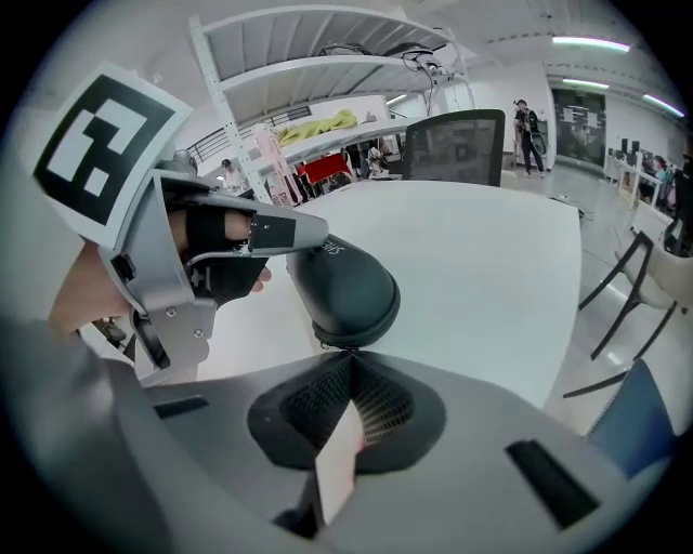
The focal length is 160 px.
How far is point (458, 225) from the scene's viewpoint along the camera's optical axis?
0.665 feet

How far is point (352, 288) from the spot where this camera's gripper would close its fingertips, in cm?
4.4

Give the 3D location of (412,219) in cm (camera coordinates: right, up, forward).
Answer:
(10.4, 9.0, 26.0)

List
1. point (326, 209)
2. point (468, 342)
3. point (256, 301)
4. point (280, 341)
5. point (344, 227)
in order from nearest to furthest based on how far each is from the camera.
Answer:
point (468, 342)
point (280, 341)
point (256, 301)
point (344, 227)
point (326, 209)

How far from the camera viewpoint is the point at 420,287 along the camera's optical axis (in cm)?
14.6

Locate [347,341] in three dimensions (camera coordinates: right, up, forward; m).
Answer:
(-0.002, -0.042, 0.092)

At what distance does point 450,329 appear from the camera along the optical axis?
0.345 ft

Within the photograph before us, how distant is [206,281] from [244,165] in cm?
77.0

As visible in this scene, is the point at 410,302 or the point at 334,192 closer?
the point at 410,302

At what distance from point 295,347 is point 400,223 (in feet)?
0.78

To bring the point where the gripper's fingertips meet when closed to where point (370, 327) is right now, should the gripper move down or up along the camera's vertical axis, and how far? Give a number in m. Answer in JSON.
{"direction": "up", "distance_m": 0.021}

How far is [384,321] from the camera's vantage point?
0.09 meters

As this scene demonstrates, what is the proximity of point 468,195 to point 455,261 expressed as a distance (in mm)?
228

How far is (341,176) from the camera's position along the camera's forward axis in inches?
114.64

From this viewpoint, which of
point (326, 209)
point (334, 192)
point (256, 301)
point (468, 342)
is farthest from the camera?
point (334, 192)

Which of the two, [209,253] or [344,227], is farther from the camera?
[344,227]

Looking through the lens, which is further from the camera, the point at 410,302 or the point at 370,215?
the point at 370,215

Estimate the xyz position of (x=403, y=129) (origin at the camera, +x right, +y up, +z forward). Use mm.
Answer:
(376, 1019, 909)

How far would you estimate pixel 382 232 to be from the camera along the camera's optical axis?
25.4 centimetres

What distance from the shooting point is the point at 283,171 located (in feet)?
2.16

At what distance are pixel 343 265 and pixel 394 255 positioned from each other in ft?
0.35

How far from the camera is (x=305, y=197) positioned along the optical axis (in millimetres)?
3647

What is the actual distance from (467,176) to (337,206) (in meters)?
0.53

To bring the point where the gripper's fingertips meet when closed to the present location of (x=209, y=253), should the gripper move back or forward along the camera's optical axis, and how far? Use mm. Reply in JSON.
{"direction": "back", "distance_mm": 35}

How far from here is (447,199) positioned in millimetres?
281

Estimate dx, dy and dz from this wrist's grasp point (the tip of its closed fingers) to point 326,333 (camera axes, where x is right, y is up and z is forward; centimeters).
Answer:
(-0.8, 1.3, -0.7)

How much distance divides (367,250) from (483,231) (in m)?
0.16
